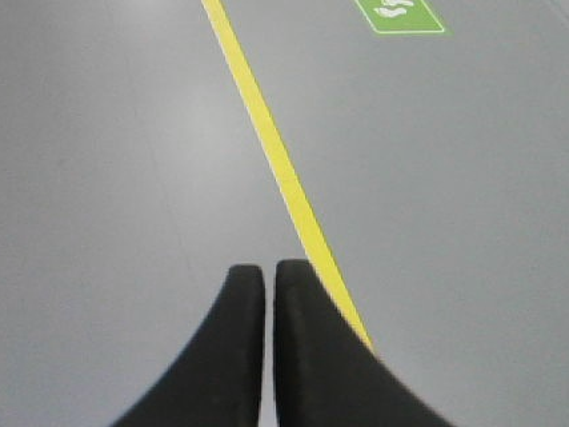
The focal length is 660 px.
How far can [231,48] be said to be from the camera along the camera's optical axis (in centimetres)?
172.0

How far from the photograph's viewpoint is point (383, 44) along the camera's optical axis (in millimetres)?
1927

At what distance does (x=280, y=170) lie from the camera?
1500 mm

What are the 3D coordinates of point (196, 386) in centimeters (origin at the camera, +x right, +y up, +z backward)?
(-1.0, -2.0, -8.0)

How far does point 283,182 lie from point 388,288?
0.326 metres

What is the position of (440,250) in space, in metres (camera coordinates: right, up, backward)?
(0.346, -0.080, -1.485)

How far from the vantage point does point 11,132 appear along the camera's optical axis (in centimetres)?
136.1

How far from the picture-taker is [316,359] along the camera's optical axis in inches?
3.40

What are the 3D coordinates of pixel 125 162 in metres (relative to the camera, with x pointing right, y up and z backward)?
(-0.340, 0.110, -1.394)

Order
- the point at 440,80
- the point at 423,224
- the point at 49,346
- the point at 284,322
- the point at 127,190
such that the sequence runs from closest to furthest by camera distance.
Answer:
the point at 284,322 < the point at 49,346 < the point at 127,190 < the point at 423,224 < the point at 440,80

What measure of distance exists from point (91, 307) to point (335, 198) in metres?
0.589

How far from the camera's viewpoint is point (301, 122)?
5.309 feet

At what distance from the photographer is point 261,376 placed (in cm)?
9.5

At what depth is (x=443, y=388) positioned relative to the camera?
1.275 m

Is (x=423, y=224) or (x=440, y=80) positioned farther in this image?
(x=440, y=80)

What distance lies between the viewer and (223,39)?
173.5 cm

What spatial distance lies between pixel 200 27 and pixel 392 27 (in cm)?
62.3

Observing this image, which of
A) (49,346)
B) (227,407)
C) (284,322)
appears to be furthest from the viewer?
(49,346)

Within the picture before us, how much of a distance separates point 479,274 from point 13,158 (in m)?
1.018

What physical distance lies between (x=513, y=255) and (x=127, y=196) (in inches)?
34.56

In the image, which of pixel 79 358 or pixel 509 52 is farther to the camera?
pixel 509 52

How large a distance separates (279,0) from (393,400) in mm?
1956
